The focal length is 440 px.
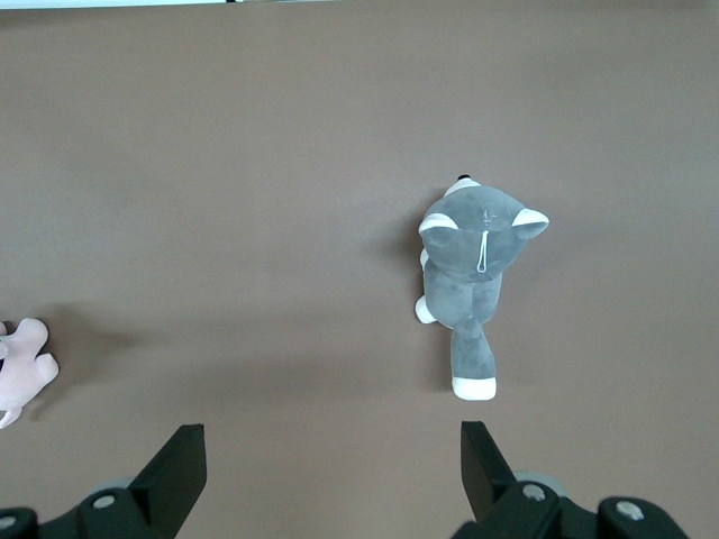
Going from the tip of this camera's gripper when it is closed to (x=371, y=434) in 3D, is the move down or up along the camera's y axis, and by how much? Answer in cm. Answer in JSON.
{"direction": "down", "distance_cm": 17.7}

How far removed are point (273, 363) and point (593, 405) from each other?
473 mm

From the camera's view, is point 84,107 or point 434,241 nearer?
point 434,241

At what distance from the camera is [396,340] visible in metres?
0.626

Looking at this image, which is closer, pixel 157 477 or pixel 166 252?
pixel 157 477

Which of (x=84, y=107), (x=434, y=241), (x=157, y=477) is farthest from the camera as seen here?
(x=84, y=107)

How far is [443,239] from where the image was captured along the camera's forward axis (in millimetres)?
468

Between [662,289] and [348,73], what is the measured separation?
54.9 cm

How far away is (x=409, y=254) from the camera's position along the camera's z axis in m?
0.621

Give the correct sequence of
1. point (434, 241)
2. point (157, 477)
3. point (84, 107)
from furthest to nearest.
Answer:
point (84, 107)
point (434, 241)
point (157, 477)

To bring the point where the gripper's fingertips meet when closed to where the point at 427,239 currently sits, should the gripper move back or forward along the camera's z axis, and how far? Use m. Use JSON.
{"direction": "forward", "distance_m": 0.309}

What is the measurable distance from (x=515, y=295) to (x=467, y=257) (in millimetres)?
188

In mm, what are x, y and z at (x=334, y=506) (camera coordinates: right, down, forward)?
(-41, 348, 637)

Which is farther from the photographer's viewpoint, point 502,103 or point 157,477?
point 502,103

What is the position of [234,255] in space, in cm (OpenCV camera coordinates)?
(-18.2, -2.3, 61.8)

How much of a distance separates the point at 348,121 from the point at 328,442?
0.463 m

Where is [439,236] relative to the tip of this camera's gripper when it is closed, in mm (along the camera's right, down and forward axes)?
(94, -97, 302)

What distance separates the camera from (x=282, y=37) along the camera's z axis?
1.989 feet

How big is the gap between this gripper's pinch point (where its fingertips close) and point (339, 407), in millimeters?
486

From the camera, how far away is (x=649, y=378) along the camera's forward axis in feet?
2.080

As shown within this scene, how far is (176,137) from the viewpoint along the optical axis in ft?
1.999

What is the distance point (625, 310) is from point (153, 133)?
724 mm

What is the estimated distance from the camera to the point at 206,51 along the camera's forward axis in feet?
1.987

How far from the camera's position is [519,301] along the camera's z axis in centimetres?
62.7

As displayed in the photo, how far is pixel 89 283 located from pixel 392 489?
0.530m

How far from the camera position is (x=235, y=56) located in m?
0.606

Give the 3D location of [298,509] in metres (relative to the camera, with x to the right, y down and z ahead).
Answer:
(-0.094, 0.351, 0.636)
